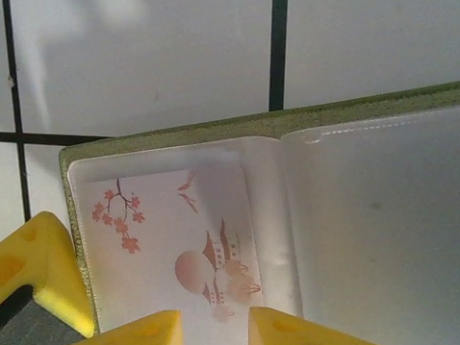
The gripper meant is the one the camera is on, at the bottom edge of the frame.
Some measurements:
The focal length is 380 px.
[INFO] TCP delta to the card holder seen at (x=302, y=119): Right by 2.2 cm; up by 4.5 cm; forward by 2.5 cm.
[INFO] forward distance from the fingertips along the approach axis to the pale credit card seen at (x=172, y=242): 2.3 cm.
[INFO] the pale credit card L/R of the gripper: Left.
